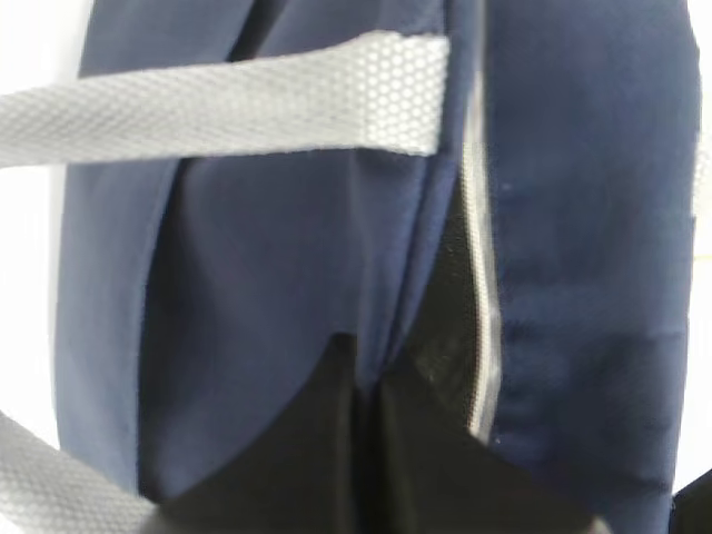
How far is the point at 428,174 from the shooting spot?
104mm

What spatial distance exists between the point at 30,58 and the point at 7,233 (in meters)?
0.085

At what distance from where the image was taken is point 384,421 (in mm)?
86

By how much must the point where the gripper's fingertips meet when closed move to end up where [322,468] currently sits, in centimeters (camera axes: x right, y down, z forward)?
(-0.7, -0.8, -5.2)

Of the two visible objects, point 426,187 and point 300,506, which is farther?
point 426,187

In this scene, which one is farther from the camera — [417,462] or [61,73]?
[61,73]

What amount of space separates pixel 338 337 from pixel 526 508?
0.061m

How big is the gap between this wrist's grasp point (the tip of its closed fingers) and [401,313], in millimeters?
29

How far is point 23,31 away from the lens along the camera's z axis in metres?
0.261

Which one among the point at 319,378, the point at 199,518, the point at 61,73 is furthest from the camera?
the point at 61,73

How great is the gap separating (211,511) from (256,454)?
15 mm

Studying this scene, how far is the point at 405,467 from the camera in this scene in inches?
2.73

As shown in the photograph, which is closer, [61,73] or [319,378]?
[319,378]

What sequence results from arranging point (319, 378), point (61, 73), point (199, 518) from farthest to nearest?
point (61, 73) > point (319, 378) > point (199, 518)

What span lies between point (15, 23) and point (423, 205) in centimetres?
25.3

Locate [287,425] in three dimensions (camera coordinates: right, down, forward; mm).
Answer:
(-10, 26, 80)

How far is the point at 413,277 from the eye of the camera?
104 mm

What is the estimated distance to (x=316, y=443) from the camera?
0.075 metres

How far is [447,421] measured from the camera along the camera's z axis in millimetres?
83

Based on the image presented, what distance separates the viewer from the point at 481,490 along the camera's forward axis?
0.064 meters

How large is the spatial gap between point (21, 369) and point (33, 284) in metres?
0.045

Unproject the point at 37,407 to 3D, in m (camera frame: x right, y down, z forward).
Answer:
(-0.168, 0.084, 0.291)

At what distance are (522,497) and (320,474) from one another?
2.3 cm

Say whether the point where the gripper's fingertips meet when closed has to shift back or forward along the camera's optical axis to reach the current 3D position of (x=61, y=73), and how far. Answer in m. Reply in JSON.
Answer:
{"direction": "forward", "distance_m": 0.151}

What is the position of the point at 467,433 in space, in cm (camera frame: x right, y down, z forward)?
(1.6, 2.7, 8.0)

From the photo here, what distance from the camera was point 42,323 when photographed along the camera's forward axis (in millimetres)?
284
